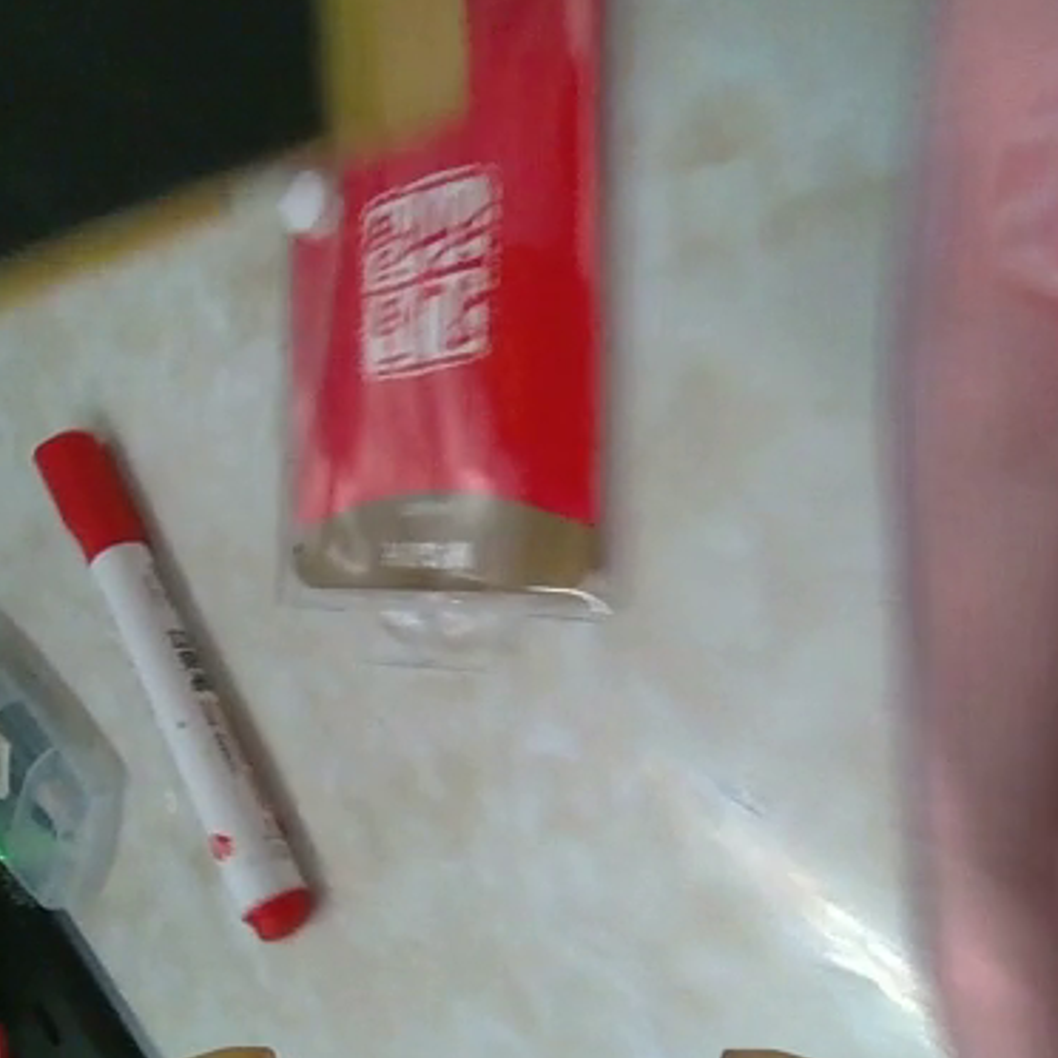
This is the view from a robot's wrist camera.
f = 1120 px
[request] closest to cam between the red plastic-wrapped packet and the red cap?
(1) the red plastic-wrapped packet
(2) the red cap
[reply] 1
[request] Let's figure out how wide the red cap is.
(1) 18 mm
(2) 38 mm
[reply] 1
